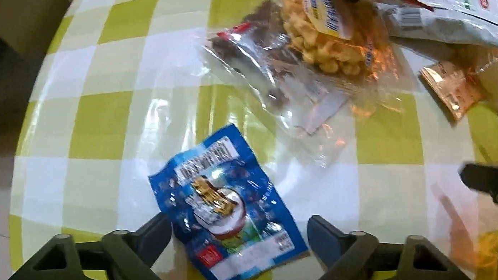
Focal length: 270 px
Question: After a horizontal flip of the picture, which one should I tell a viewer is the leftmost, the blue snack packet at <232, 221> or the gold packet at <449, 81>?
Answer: The gold packet

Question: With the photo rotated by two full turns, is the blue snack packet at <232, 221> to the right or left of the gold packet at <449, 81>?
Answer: Left

